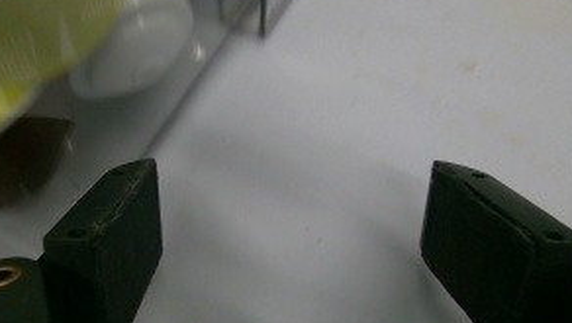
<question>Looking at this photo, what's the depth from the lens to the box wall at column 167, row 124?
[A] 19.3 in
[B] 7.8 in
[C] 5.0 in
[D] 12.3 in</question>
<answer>C</answer>
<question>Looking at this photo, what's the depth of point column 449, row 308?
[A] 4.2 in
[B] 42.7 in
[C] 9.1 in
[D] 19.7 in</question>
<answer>A</answer>
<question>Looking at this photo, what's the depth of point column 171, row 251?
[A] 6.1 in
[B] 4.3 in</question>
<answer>B</answer>
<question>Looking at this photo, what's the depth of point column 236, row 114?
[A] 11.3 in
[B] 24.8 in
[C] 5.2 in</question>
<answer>C</answer>
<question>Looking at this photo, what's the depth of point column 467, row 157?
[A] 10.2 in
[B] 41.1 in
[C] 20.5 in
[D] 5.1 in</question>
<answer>D</answer>
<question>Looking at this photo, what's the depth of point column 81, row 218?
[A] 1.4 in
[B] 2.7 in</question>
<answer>B</answer>
